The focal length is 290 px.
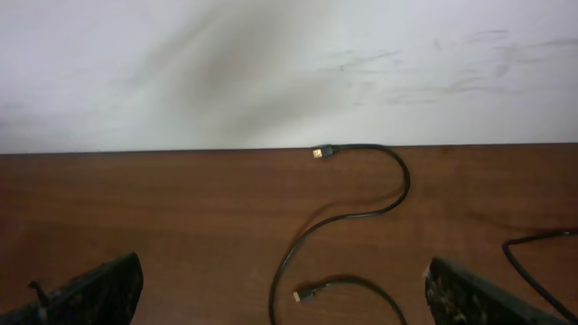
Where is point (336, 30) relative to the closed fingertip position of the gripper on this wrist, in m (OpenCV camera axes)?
(0.045, -0.153, 0.167)

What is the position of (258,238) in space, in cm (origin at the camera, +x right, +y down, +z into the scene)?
(-4.2, 11.8, 45.0)

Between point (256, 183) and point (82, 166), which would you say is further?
point (82, 166)

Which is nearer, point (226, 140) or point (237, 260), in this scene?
point (237, 260)

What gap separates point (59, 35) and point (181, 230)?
0.32 m

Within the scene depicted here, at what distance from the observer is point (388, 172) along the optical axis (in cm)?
43.6

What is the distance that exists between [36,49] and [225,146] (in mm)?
281

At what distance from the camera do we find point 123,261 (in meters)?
0.09

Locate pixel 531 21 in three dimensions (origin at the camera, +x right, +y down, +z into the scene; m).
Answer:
(0.195, -0.112, 0.231)

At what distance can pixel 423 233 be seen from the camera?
39.1 centimetres

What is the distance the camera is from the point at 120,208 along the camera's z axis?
54.7cm

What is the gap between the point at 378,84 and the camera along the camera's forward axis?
0.32 m

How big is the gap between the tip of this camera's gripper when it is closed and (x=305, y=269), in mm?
341

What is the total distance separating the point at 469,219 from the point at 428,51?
9.27 inches

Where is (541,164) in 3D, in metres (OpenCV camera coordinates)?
(0.337, 0.004, 0.384)

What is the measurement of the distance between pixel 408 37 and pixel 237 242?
359mm

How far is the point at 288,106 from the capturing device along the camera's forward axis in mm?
385

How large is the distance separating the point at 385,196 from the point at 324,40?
246 mm

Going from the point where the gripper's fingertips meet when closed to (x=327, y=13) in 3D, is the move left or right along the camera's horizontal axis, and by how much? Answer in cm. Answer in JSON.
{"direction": "right", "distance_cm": 3.5}

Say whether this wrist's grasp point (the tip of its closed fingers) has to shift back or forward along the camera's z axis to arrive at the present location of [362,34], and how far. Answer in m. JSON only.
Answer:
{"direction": "forward", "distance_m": 0.169}

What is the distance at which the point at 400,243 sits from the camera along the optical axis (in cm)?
39.4

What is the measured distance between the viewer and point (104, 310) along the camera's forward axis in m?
0.08

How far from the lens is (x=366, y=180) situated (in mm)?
441

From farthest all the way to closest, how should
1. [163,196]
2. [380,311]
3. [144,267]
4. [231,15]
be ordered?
[163,196] > [144,267] > [380,311] > [231,15]

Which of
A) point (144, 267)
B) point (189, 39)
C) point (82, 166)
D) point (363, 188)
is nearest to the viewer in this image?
point (189, 39)

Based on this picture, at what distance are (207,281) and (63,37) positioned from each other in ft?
1.19
